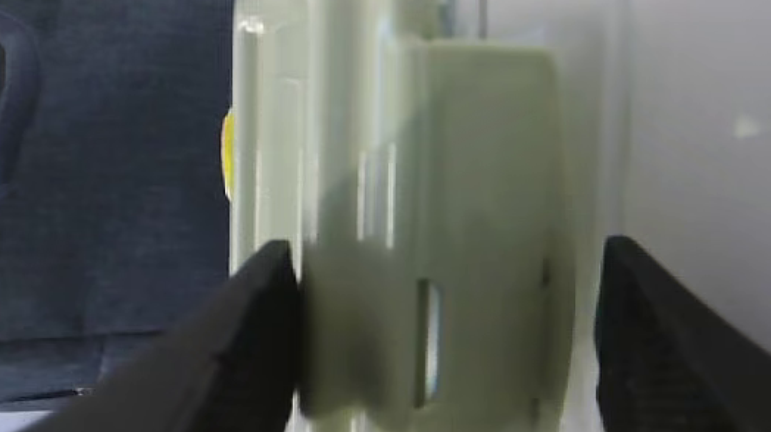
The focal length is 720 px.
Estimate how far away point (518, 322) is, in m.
0.100
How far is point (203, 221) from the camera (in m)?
0.358
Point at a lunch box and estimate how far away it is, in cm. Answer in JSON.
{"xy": [420, 178], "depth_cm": 8.9}
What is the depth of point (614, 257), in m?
0.108
